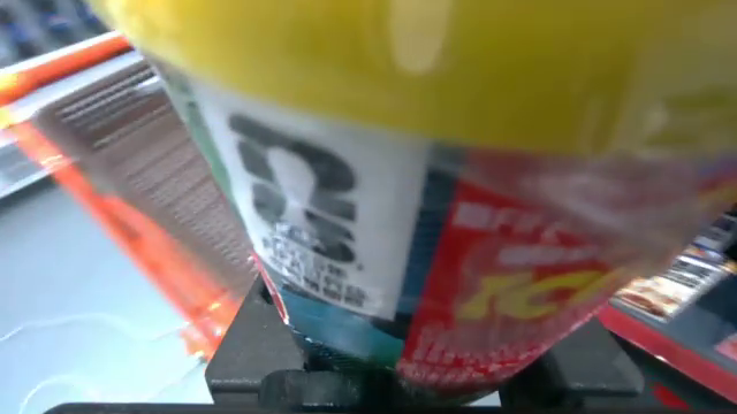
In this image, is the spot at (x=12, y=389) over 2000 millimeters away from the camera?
No
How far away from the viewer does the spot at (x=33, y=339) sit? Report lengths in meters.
Roughly 1.089 meters from the viewpoint.
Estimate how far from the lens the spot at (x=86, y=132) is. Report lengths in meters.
Roughly 0.508 meters.
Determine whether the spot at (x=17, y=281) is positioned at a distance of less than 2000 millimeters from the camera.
Yes
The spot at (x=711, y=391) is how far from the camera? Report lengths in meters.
Its depth is about 0.670 meters.
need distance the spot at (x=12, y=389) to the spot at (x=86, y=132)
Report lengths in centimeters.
About 96.2 centimeters, straight-line.
